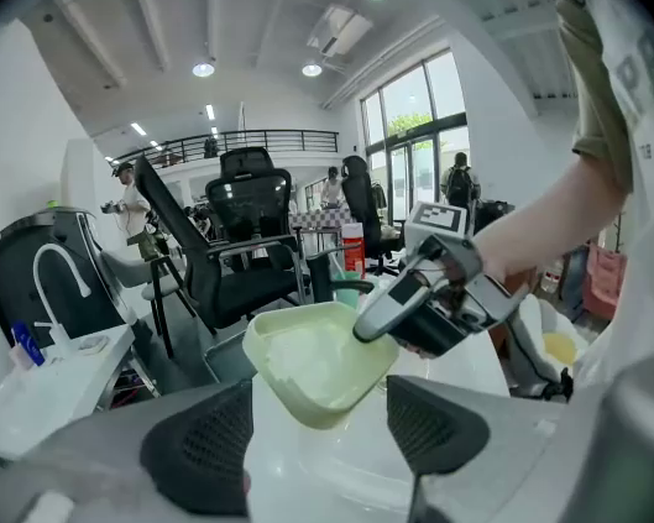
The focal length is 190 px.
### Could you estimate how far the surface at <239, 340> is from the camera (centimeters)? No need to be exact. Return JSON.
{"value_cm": 104}

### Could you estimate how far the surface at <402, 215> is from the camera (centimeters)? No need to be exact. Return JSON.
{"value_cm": 476}

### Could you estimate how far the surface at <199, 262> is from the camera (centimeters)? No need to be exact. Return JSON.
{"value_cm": 55}

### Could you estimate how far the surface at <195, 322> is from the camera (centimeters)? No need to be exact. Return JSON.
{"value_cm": 128}

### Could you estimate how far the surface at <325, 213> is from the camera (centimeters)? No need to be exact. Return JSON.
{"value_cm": 250}

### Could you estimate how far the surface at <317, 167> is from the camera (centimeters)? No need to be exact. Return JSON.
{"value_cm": 607}

